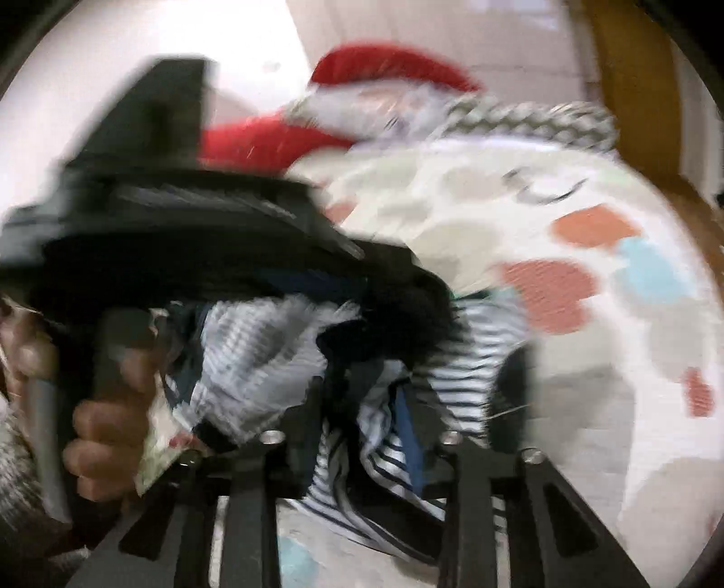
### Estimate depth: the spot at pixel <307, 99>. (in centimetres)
Depth: 58.6 centimetres.

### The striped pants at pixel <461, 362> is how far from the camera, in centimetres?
It's roughly 13.2 centimetres from the lens.

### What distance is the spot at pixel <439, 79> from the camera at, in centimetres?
The depth is 62.7 centimetres.

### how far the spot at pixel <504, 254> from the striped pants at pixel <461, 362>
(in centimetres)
Approximately 13.5 centimetres.

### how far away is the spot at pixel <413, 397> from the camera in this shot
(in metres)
Looks like 0.102 metres.

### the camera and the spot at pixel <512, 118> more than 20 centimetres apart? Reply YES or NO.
YES.

